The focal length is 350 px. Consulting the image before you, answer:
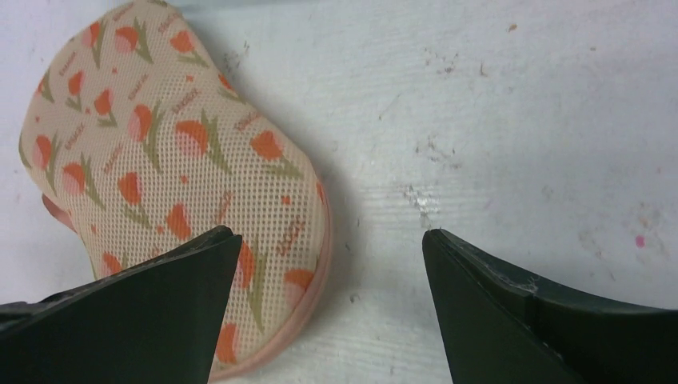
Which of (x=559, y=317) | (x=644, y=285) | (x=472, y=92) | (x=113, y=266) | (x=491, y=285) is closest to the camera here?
(x=559, y=317)

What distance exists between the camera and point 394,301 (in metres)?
0.204

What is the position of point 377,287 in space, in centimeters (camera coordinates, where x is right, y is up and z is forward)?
(2.5, -5.8, 20.9)

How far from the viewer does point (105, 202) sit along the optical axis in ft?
0.762

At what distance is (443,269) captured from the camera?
127 mm

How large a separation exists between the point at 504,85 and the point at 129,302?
0.205 metres

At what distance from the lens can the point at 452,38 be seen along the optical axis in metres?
0.212

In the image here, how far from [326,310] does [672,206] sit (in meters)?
0.187

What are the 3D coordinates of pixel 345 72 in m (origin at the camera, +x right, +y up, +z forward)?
(0.006, 0.082, 0.238)

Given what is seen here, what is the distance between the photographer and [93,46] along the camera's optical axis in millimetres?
267

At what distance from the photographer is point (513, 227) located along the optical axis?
185 millimetres

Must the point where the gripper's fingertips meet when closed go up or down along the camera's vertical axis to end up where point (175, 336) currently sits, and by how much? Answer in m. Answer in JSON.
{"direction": "down", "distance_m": 0.021}

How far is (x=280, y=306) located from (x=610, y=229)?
0.557ft

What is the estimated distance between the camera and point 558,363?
62 mm

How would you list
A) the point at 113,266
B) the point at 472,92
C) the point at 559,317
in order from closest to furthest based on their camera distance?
the point at 559,317 < the point at 472,92 < the point at 113,266

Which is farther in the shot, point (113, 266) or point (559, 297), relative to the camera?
point (113, 266)

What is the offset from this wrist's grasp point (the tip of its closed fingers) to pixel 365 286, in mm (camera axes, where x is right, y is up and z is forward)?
(21, -40, 62)

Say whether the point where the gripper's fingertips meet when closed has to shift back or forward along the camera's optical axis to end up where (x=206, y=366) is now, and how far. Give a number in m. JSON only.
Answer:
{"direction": "back", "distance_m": 0.034}

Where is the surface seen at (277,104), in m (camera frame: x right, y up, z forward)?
(-0.044, 0.064, 0.257)

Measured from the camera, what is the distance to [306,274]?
0.598ft

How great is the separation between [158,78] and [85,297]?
0.212 meters

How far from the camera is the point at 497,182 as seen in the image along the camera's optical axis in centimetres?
19.1

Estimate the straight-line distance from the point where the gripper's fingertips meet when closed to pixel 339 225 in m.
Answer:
0.075

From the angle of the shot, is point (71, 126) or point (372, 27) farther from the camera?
point (71, 126)

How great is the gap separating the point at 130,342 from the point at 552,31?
0.236 metres

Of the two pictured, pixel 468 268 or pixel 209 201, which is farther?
pixel 209 201

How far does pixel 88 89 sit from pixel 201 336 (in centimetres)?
24.5
